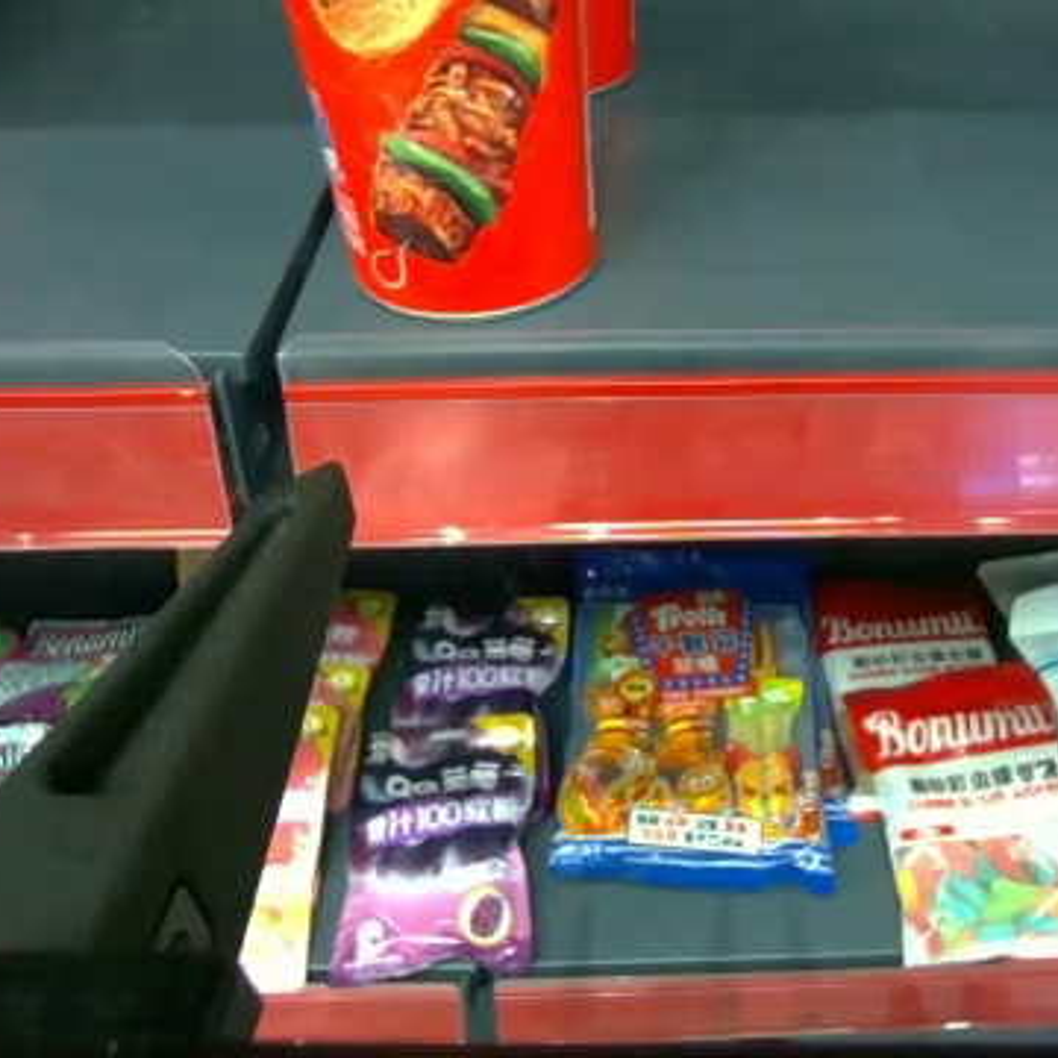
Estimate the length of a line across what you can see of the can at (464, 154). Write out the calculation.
Real size ≈ 6.1 cm
Endpoints: (326, 162), (587, 148)
Apparent size = √((587 − 326)² + (162 − 148)²) = 261 px
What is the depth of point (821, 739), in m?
0.604
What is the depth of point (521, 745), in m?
0.600
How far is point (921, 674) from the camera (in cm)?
62.9
